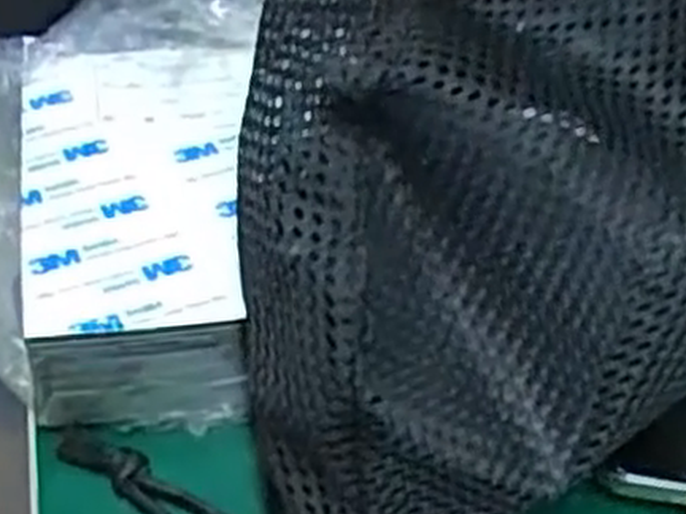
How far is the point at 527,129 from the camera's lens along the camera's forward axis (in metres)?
0.220

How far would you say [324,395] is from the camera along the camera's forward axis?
0.722 ft

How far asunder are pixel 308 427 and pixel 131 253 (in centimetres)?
8.6

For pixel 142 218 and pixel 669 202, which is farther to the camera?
pixel 142 218

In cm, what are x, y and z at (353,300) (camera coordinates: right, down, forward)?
(0.2, 0.8, 21.3)

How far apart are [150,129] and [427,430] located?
5.94 inches

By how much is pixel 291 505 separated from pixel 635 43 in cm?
13.0

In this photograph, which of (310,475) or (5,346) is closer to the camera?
(310,475)

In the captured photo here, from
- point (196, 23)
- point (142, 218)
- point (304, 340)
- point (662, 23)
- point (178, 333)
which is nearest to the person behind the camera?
point (304, 340)

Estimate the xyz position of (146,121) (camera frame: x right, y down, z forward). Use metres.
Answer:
(-0.058, -0.040, 0.332)

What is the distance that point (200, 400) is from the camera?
29.1 cm

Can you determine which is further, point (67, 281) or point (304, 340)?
point (67, 281)

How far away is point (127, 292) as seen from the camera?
0.278m

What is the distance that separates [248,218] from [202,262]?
0.199 feet

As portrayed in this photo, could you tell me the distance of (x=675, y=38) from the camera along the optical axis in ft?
0.808

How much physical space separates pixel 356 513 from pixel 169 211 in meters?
0.108

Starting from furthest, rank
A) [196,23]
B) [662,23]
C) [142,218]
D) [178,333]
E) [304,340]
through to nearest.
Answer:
1. [196,23]
2. [142,218]
3. [178,333]
4. [662,23]
5. [304,340]

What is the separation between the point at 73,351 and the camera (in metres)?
0.270

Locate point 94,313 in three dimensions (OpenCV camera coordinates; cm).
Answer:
(-6.0, 1.4, 27.2)

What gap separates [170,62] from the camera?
0.350 metres

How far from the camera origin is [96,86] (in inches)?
13.38

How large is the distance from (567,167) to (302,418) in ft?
0.245

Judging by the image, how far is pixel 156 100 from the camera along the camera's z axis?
338 mm
